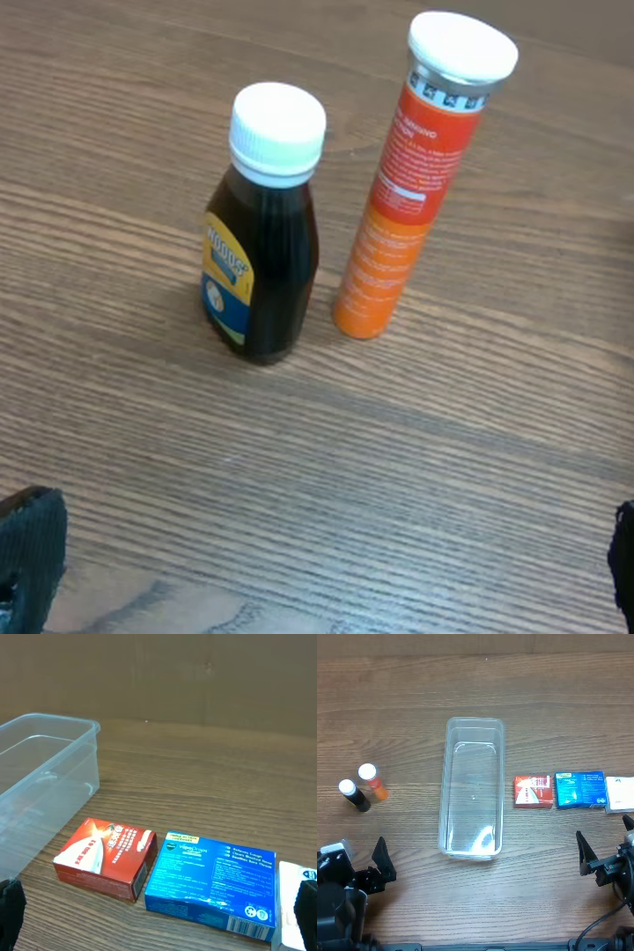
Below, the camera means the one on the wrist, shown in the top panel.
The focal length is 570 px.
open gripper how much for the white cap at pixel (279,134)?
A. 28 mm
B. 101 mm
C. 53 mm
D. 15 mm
A
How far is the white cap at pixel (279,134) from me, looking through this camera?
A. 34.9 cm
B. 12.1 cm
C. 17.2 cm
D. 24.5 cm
C
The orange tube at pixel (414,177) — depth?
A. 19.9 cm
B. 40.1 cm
A
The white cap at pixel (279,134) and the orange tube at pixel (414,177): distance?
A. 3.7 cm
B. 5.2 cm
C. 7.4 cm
B
